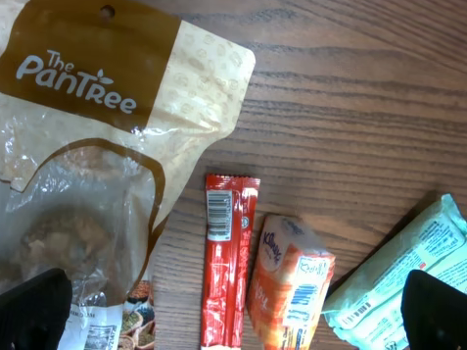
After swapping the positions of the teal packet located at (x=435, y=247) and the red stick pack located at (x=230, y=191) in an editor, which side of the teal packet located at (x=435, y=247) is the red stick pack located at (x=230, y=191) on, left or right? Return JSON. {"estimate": "right"}
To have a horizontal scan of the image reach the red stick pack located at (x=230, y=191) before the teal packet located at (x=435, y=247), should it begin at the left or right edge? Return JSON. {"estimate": "left"}
